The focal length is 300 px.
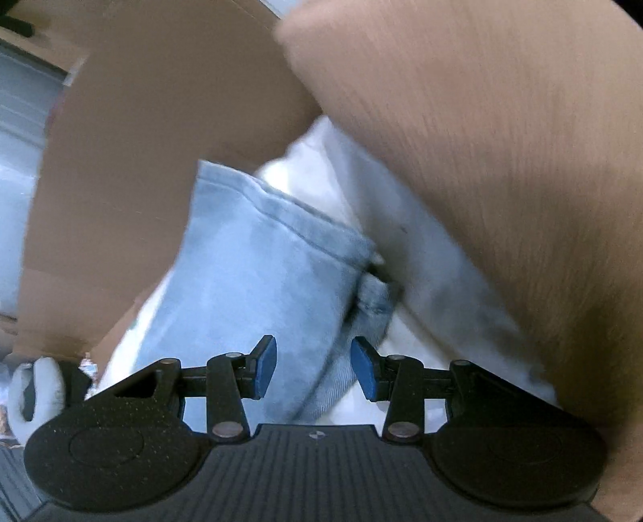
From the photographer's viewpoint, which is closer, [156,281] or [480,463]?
[480,463]

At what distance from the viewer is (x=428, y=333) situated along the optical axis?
0.15 m

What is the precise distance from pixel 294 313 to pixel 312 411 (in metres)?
0.06

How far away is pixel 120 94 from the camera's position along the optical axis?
0.17 m

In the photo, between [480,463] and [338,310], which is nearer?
[480,463]

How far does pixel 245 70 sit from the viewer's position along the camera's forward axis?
0.19 metres

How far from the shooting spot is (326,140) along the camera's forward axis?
224 mm

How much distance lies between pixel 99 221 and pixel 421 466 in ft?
1.22

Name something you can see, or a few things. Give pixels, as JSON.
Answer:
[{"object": "white sheet", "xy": [422, 257]}, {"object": "tan ribbed fabric", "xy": [502, 141]}]

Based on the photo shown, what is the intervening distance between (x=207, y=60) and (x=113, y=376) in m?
0.48

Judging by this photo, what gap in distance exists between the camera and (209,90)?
0.20 m

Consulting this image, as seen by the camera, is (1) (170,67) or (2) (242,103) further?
(2) (242,103)

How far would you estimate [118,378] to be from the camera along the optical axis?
0.38 meters

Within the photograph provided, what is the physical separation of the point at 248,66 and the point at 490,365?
26.3 cm

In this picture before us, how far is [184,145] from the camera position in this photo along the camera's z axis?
23.5 centimetres

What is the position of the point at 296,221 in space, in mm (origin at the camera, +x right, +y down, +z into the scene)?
(-14, -32, 177)

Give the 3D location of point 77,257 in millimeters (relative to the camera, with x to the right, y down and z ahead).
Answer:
(-330, -22, 306)

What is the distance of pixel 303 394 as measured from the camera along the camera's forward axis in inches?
6.46
